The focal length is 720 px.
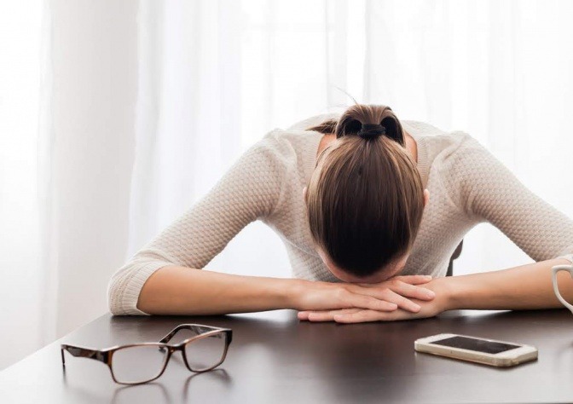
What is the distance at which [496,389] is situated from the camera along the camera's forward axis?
620mm

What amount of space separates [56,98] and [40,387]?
1.95 metres

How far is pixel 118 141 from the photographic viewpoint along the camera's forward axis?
2.45 metres

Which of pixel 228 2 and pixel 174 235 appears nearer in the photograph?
pixel 174 235

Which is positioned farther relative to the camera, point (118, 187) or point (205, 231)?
point (118, 187)

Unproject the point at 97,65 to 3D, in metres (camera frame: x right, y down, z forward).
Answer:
(-0.65, -0.47, 2.47)

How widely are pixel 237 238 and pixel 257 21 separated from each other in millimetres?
734

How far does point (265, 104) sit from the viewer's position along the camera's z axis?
2.39 m

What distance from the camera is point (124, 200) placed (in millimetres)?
2459

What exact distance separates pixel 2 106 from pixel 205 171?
0.75 m

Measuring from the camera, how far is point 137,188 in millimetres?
2420

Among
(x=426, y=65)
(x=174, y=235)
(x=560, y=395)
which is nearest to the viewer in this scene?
(x=560, y=395)

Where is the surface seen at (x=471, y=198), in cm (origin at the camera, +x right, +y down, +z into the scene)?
(34, -1, 130)

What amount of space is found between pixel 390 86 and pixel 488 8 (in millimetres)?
411

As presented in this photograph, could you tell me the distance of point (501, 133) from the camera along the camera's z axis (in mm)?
2352

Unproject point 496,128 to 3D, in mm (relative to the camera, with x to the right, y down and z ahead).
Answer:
(692, -243, 2354)

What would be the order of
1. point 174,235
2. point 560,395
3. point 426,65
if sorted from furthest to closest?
point 426,65, point 174,235, point 560,395

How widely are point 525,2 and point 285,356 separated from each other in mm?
1979

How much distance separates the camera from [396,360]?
738 mm

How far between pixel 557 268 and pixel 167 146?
172 cm

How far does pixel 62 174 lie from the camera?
248 centimetres

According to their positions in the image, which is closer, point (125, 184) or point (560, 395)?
point (560, 395)

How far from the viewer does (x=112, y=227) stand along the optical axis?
2.46 metres
